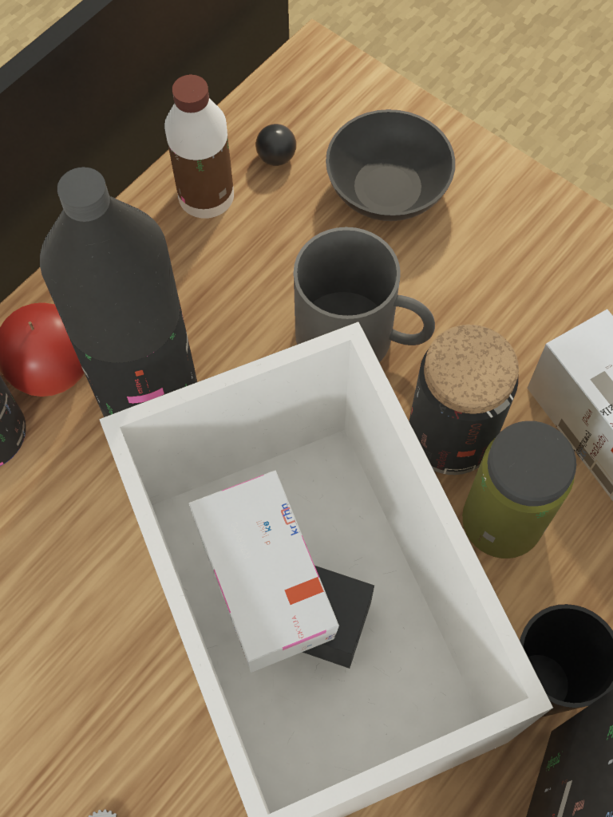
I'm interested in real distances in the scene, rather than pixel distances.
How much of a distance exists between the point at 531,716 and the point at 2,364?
20.24 inches

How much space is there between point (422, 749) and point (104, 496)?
37.4 cm

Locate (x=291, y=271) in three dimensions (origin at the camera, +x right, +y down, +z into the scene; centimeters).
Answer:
(-1.4, -12.8, 100.6)

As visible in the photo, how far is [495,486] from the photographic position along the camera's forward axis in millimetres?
779

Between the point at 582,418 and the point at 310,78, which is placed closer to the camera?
the point at 582,418

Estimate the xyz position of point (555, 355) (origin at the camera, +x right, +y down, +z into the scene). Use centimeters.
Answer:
(20.2, -4.3, 87.3)

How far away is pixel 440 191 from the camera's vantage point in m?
1.011

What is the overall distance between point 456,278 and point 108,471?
1.196ft

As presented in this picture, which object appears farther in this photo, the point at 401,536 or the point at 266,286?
the point at 266,286

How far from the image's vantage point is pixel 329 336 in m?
0.785

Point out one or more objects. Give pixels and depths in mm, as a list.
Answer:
- bowl [390, 164]: 1050 mm
- ball [275, 144]: 1022 mm

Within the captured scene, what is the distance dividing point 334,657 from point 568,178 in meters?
1.279

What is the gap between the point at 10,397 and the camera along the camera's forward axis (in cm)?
89.2

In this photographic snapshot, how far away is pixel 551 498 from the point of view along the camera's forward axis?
76.4 centimetres

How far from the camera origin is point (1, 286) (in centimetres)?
105.5

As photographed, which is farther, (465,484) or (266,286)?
(266,286)

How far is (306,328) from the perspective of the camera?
91.2cm

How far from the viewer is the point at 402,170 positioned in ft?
3.437
